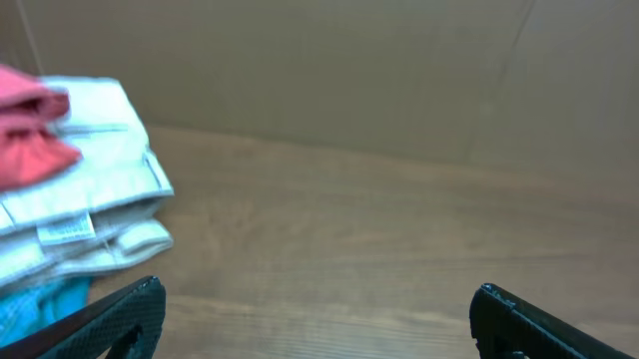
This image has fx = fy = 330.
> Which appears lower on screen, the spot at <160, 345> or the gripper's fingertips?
the spot at <160, 345>
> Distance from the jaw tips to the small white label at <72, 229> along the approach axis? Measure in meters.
about 0.153 m
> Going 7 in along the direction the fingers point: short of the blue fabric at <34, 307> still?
no
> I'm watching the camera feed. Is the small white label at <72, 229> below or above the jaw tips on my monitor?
above
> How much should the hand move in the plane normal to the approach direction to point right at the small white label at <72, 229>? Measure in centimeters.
left by 20.9 cm and down by 8.4 cm
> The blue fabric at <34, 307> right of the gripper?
no
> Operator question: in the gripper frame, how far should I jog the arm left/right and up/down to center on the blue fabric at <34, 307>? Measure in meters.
left by 0.218 m and down by 0.123 m
